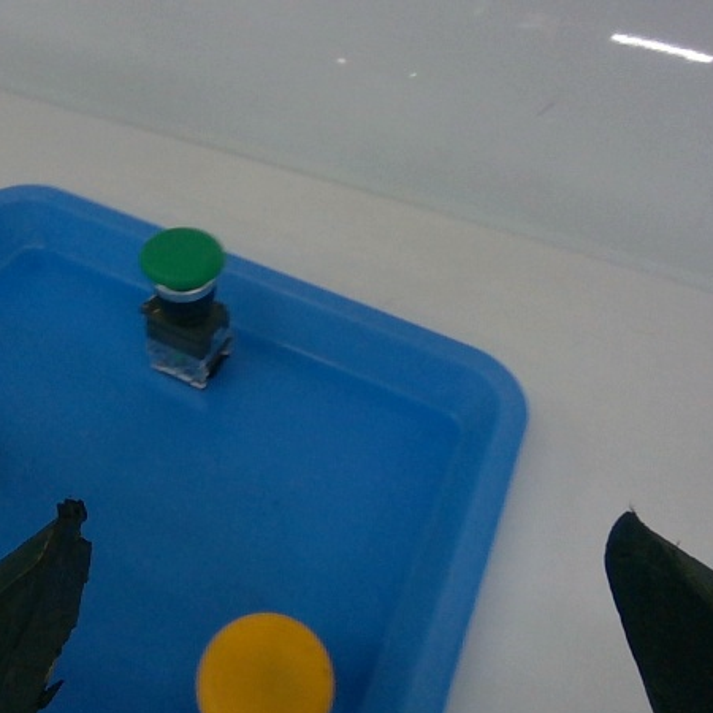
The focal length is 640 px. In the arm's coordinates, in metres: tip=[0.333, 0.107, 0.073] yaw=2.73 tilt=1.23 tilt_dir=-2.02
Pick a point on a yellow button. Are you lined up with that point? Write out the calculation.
Yellow button: pixel (263, 685)
Going straight down, the gripper lands at: (293, 706)
Gap right in the picture ≈ -0.009 m
Gap up in the picture ≈ 0.005 m
Picture right, in the arm's axes = (cos(yaw), sin(yaw)) = (cos(2.73), sin(2.73)) = (-0.916, 0.400)
Picture up, in the arm's axes = (-sin(yaw), cos(yaw)) = (-0.400, -0.916)
Move = gap right × picture right + gap up × picture up = -0.009 × (-0.916, 0.400) + 0.005 × (-0.400, -0.916) = (0.006, -0.008) m
New position = tip + move = (0.333, 0.107) + (0.006, -0.008) = (0.339, 0.099) m
Length of the move = √(0.006² + (-0.008)²) = 0.010 m
Lined up (within 0.02 m)? 0.010 < 0.02, so yes
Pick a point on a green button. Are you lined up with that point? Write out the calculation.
Green button: pixel (181, 260)
Going straight down, the gripper lands at: (293, 706)
Gap right in the picture ≈ -0.053 m
Gap up in the picture ≈ 0.178 m
Picture right, in the arm's axes = (cos(yaw), sin(yaw)) = (cos(2.73), sin(2.73)) = (-0.916, 0.400)
Picture up, in the arm's axes = (-sin(yaw), cos(yaw)) = (-0.400, -0.916)
Move = gap right × picture right + gap up × picture up = -0.053 × (-0.916, 0.400) + 0.178 × (-0.400, -0.916) = (-0.023, -0.184) m
New position = tip + move = (0.333, 0.107) + (-0.023, -0.184) = (0.310, -0.077) m
Length of the move = √((-0.023)² + (-0.184)²) = 0.185 m
Lined up (within 0.02 m)? 0.185 ≥ 0.02, so no
